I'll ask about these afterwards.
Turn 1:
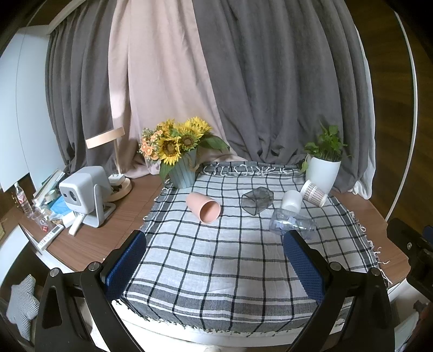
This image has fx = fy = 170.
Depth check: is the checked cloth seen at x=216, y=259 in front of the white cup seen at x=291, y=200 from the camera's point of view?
Yes
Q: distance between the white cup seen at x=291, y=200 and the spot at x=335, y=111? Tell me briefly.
Looks like 40.4 cm.
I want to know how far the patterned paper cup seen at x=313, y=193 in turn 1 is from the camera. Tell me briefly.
About 49.6 cm.
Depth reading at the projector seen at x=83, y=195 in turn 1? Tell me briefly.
I'd say 40.1 cm.
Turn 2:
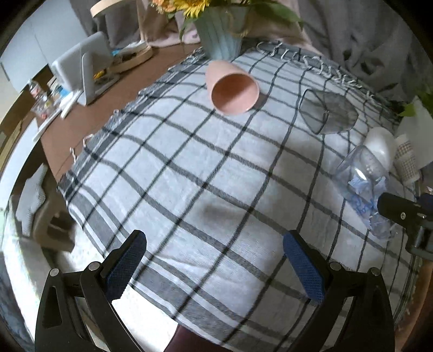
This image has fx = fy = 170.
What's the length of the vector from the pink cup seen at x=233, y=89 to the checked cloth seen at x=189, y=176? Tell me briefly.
Roughly 17.0 cm in a straight line.
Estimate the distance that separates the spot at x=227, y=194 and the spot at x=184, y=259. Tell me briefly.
Around 8.8 cm.
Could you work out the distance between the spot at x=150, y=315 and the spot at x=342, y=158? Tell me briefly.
Close to 34.2 cm.
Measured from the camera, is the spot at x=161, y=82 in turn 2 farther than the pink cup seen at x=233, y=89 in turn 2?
Yes
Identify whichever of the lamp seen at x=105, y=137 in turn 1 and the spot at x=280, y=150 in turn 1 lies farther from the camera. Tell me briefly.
The spot at x=280, y=150 in turn 1, by depth.
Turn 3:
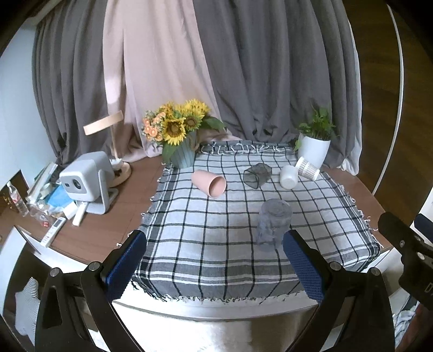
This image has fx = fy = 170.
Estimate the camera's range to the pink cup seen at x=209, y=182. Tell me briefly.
Somewhere near 49.1 cm.
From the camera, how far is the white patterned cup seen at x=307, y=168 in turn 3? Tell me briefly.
I'd estimate 56.3 cm.
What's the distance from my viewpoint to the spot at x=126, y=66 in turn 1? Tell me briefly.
Looks like 53.3 cm.
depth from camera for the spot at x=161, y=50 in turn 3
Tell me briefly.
Around 49.9 cm.
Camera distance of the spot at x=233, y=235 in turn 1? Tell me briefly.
The camera is 44.0 cm from the spot at x=233, y=235 in turn 1.
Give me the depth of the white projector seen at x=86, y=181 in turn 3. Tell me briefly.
It's about 39.1 cm away.
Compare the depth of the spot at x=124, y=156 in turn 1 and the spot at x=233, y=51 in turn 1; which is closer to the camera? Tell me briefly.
The closer one is the spot at x=233, y=51 in turn 1.
